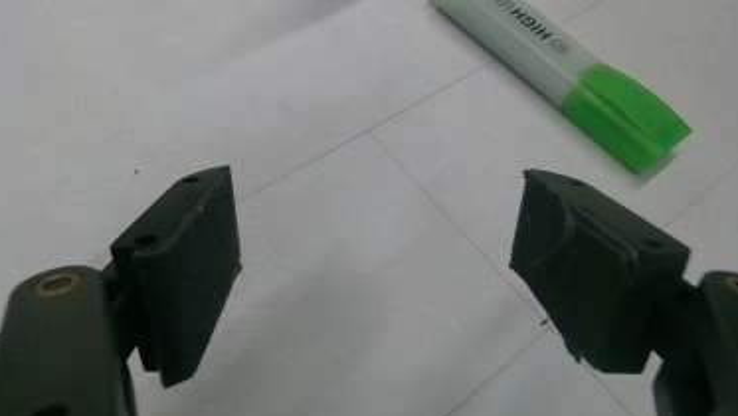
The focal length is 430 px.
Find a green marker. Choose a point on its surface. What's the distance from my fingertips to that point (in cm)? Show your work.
Where the fingertips would meet: at (367, 219), depth ~ 10.8 cm
Green marker: at (618, 111), depth ~ 15.5 cm
Ahead = object depth - fingertip depth = 15.5 - 10.8 = 4.7 cm
Right of the fingertips ~ 9.3 cm
Down from the fingertips ~ -4.1 cm
Total distance = sqrt(ahead**2 + right**2 + down**2) = sqrt(4.7**2 + 9.3**2 + (-4.1)**2) = 11.2 cm
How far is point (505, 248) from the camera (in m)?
0.141
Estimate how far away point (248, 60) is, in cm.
17.6
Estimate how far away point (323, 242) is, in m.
0.139
